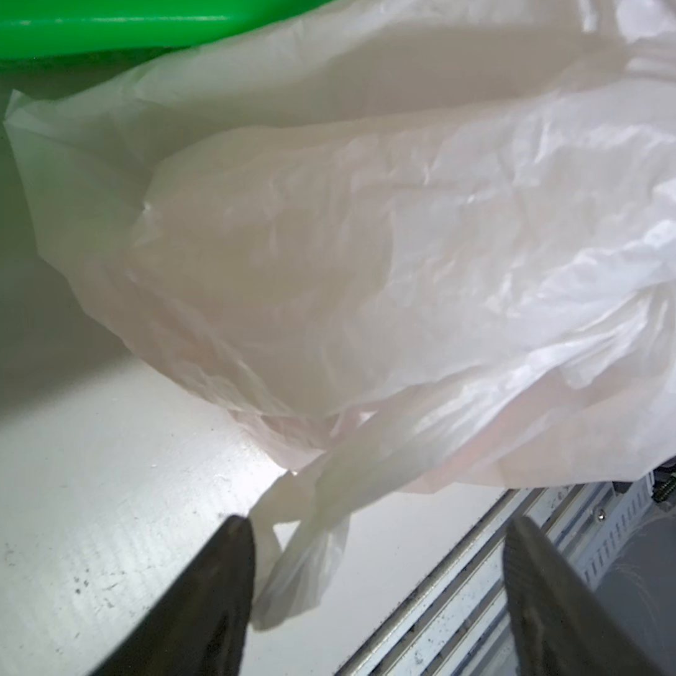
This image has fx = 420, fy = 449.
**Counting pixel columns from the left edge, does the green basket located at (x=19, y=25) come after the middle column?
(A) yes
(B) no**
(B) no

**To slide the green basket located at (x=19, y=25) toward the centre of the photo, which side of it should you push on, right or left?
(A) left
(B) right**
(A) left

